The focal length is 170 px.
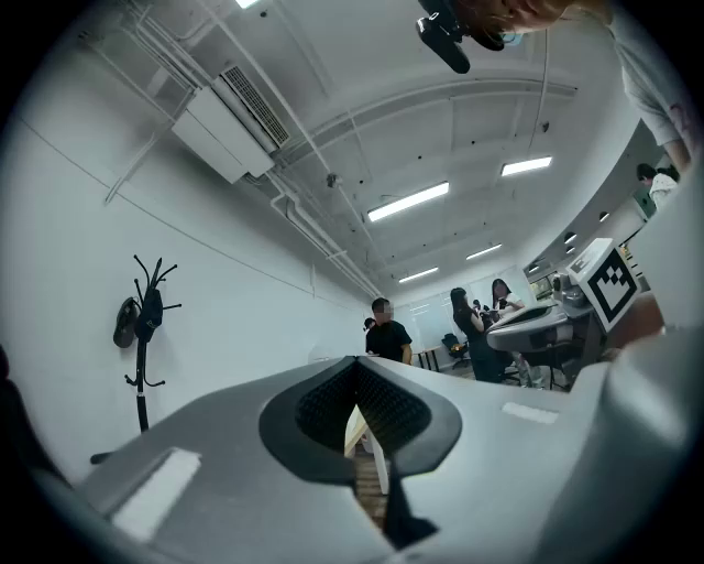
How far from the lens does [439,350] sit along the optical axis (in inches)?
168.57

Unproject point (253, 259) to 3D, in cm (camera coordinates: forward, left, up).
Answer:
(162.6, 107.3, 19.6)

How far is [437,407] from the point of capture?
0.149 feet

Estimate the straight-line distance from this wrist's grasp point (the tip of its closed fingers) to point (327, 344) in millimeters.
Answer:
2053

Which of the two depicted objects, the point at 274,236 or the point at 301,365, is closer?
the point at 301,365

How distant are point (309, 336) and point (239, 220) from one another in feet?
5.420

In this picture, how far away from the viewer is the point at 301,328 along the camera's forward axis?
2.009 metres

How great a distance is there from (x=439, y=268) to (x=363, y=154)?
437.1 cm

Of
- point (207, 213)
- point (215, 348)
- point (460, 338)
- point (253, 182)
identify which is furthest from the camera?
point (460, 338)

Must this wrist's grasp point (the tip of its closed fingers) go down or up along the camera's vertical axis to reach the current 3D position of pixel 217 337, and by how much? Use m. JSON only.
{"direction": "down", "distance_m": 0.405}

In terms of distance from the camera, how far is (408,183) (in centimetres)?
260.6

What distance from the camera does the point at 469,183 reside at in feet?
8.898

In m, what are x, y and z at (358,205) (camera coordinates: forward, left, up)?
(2.885, -0.086, 1.317)

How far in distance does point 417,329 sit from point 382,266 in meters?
2.271

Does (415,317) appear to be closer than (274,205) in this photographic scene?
No

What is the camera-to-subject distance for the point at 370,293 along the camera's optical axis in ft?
14.882

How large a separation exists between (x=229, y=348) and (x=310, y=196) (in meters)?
1.969

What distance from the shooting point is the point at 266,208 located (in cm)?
206.5

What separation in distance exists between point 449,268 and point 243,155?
5732 millimetres

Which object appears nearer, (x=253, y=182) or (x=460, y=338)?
(x=253, y=182)

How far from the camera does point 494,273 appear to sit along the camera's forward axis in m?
4.266

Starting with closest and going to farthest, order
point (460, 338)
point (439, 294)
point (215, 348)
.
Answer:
point (215, 348)
point (460, 338)
point (439, 294)

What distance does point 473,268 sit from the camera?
4.650 metres

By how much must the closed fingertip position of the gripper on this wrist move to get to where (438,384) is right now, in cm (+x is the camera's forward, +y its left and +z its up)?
(-5.3, -2.7, 1.0)

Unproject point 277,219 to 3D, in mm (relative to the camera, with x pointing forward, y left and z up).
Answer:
(2242, 1108, 849)

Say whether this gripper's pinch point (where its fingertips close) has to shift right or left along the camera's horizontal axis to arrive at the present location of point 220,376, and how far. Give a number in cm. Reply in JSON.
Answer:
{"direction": "left", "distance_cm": 98.1}

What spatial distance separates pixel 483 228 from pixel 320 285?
4.951 m
